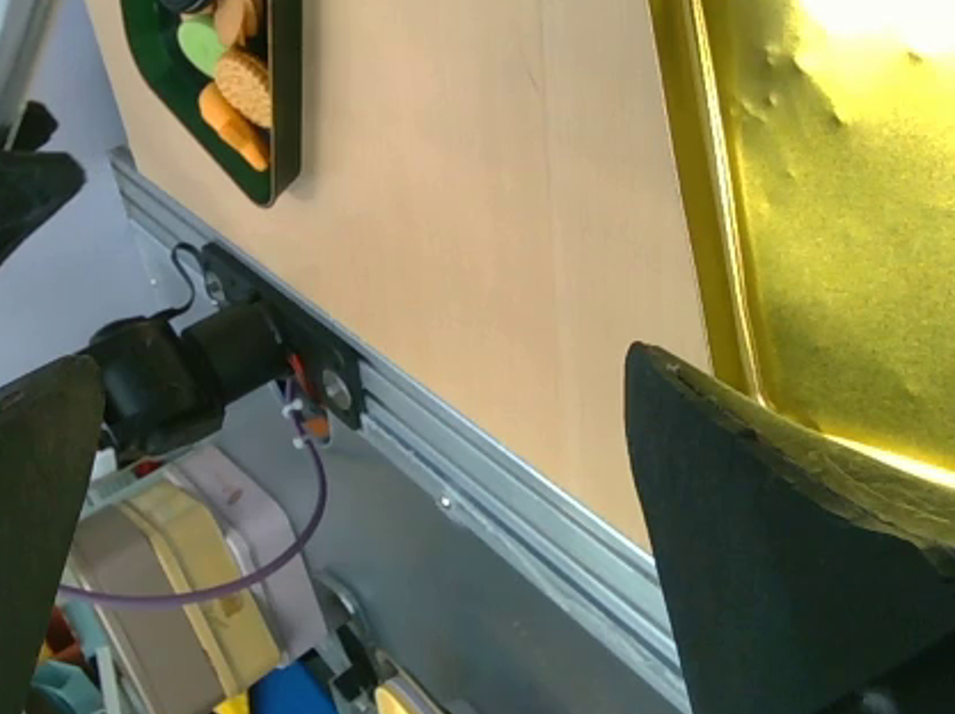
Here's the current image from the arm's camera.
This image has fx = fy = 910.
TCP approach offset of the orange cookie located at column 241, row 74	29.1cm
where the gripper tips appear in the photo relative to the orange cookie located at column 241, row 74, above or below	below
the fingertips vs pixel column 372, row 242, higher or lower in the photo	lower
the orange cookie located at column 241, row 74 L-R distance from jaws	7.1cm to the left
